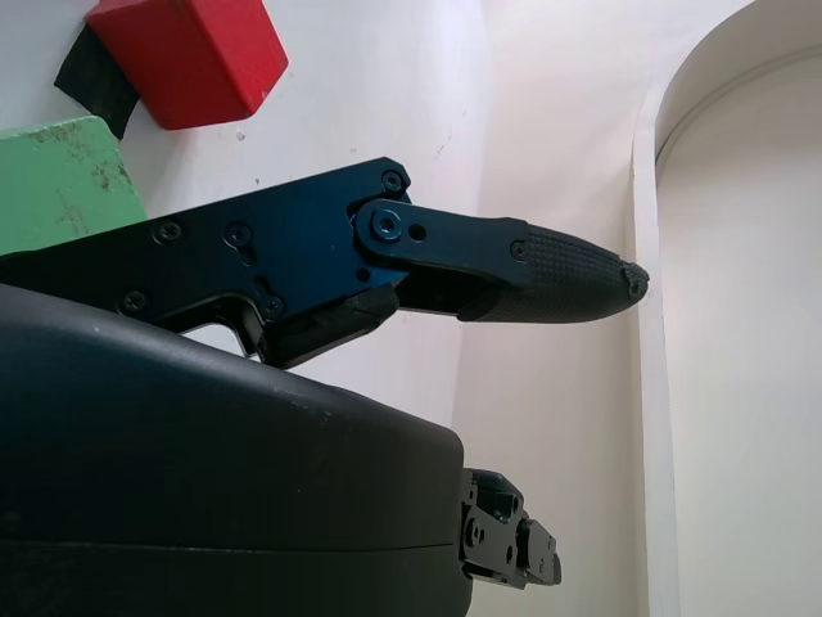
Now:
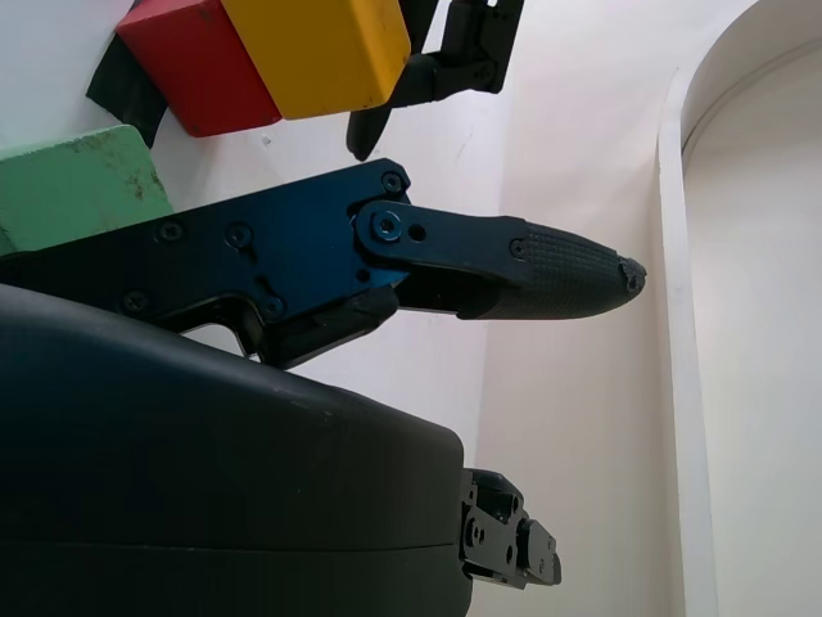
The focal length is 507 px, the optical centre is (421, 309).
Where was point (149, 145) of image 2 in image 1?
[119, 137]
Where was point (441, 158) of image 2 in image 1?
[419, 158]
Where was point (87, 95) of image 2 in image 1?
[56, 85]
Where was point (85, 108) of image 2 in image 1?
[52, 98]
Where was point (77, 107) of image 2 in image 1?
[44, 96]
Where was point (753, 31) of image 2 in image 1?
[726, 44]
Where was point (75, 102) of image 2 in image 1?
[41, 91]
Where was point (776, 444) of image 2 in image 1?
[739, 445]
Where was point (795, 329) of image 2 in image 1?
[759, 334]
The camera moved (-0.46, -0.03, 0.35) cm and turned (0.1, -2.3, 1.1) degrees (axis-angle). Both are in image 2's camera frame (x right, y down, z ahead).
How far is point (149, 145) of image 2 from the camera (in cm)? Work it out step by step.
Same point in image 1: (119, 137)
Lens distortion: small
With the camera's turn undone = (119, 137) rotated by (-0.1, 2.3, -1.1) degrees = (143, 147)
Disparity in x = 143 - 149 = -6 px, too small to triangulate
Estimated depth: about 19.8 cm
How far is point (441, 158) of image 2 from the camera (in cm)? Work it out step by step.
Same point in image 1: (419, 158)
Lens distortion: small
With the camera's turn undone = (419, 158) rotated by (-0.1, 2.3, -1.1) degrees = (436, 159)
Disparity in x = 436 - 441 = -5 px, too small to triangulate
Estimated depth: about 51.6 cm
